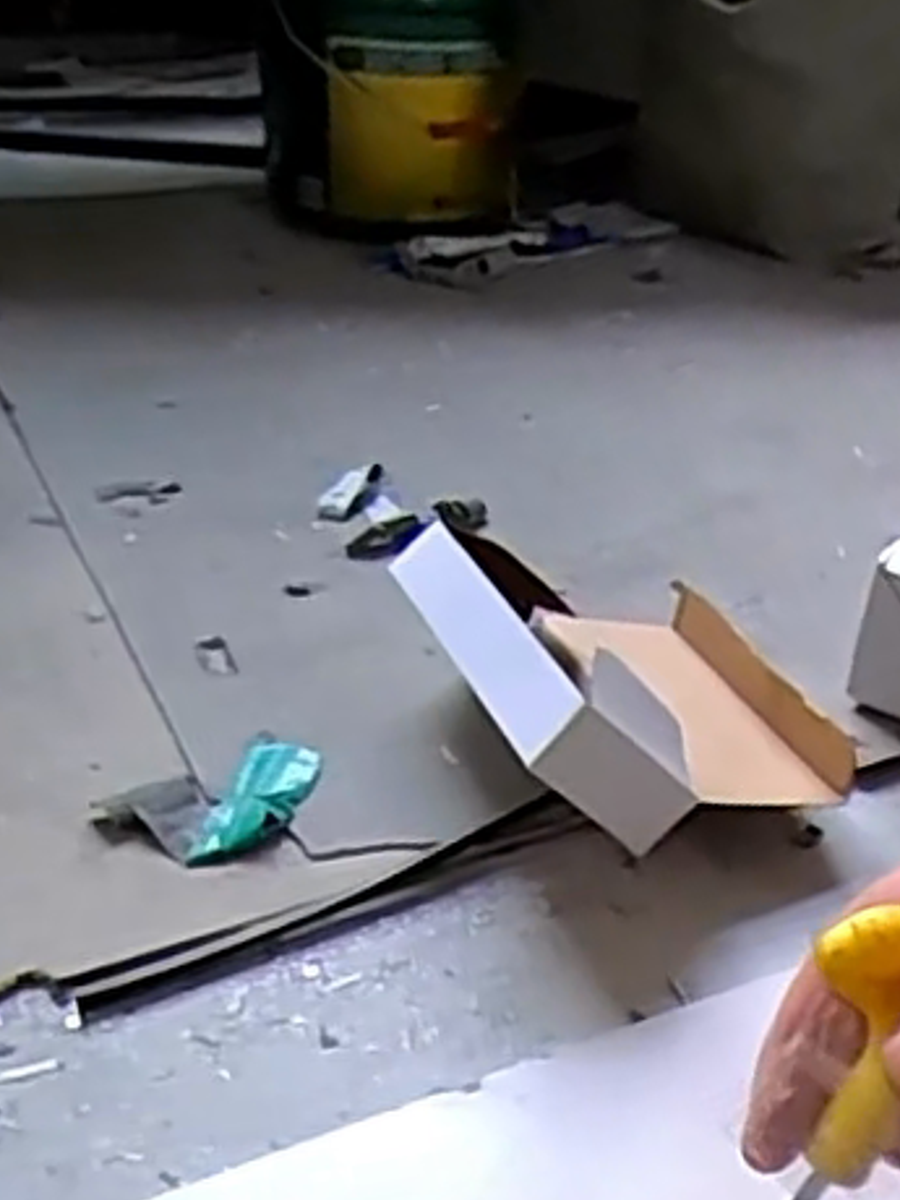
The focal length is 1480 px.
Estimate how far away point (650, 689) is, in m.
0.747
